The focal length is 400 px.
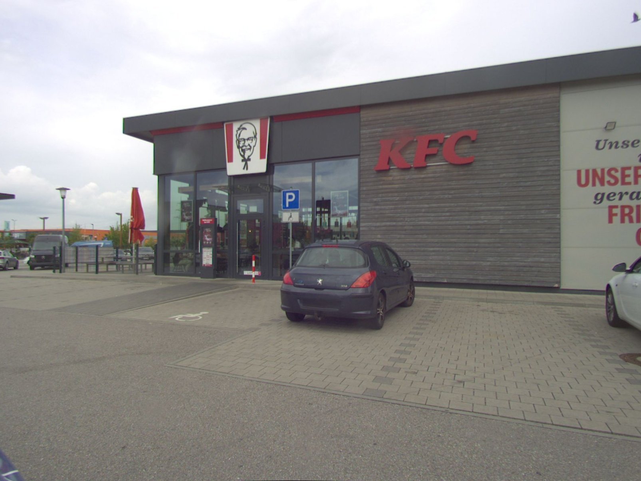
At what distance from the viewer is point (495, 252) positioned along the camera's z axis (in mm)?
11492

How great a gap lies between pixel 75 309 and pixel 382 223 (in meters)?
8.70

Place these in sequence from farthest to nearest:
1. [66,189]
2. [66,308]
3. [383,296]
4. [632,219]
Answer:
[66,189]
[632,219]
[66,308]
[383,296]

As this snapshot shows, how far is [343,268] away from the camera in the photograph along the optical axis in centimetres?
662

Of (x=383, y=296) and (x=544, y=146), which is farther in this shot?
(x=544, y=146)

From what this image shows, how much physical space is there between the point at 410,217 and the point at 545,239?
354cm

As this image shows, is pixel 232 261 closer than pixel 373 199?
No

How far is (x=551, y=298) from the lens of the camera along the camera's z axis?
10.1 metres

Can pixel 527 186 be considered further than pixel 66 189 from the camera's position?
No

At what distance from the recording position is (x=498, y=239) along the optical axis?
37.6ft

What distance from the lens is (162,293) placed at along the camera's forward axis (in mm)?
11106

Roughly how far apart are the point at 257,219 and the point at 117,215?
42.0 metres

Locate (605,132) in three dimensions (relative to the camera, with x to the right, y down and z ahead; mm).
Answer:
(7268, -2669, 10708)

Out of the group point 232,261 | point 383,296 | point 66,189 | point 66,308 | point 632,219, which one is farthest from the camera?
point 66,189

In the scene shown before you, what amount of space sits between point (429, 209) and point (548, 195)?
9.91 ft

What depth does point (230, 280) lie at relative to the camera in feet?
47.8

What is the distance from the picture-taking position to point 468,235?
11709 millimetres

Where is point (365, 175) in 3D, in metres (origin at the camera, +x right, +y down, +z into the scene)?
(1.42, -2.01, 12.82)

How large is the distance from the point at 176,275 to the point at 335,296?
11057 mm

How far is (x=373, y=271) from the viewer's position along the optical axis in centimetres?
669

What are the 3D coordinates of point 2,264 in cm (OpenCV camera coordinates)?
(-2229, 163, 2661)

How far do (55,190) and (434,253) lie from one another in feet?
58.2

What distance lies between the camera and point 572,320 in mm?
7551
